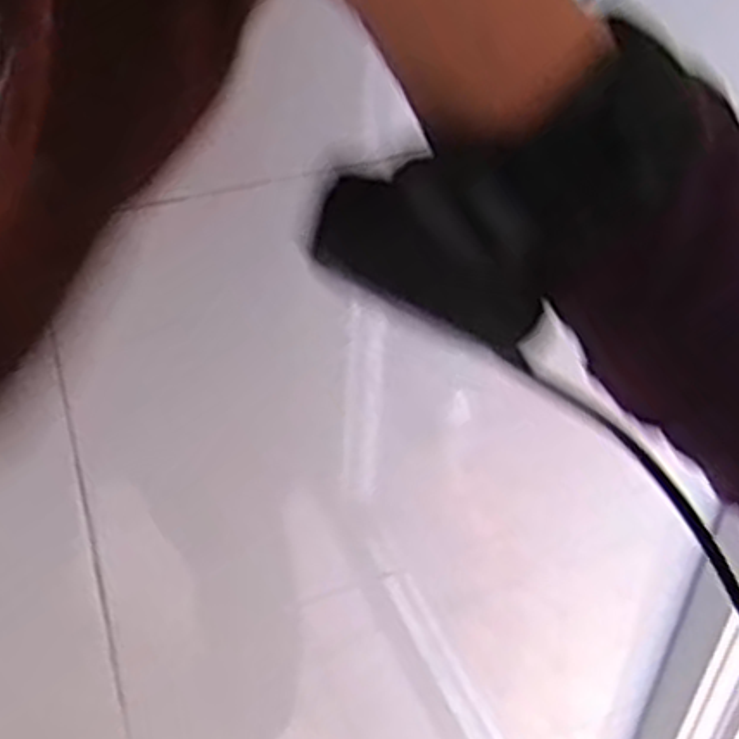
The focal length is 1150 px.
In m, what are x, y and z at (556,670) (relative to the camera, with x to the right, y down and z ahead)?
(0.282, 0.451, 1.728)

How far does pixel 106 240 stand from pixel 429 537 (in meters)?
1.52

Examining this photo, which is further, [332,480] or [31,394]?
[332,480]

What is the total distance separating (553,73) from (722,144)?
0.179ft

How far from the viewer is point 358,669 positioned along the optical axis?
5.336 ft

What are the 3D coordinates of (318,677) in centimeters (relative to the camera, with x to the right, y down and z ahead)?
(-6.9, 42.7, 160.8)

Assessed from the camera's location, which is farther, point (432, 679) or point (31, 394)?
point (432, 679)

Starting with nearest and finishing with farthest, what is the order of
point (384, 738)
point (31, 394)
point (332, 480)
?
1. point (31, 394)
2. point (384, 738)
3. point (332, 480)

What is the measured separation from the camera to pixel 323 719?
1567mm

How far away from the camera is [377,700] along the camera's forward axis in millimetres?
1604

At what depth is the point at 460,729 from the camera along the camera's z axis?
5.277 feet

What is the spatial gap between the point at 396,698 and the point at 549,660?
0.27 metres

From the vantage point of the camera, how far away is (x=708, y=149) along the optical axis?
11.17 inches

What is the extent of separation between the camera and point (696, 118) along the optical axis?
281mm

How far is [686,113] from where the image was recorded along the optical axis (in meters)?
0.28

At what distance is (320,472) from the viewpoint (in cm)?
178.4

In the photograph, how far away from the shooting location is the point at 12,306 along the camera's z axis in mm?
317

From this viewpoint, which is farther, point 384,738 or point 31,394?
point 384,738

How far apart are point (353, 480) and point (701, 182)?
1544 millimetres

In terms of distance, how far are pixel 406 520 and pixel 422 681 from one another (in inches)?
10.48

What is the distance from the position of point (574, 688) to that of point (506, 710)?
124 millimetres

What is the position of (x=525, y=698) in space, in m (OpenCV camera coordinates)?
(0.229, 0.478, 1.679)

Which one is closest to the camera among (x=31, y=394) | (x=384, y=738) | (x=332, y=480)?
(x=31, y=394)
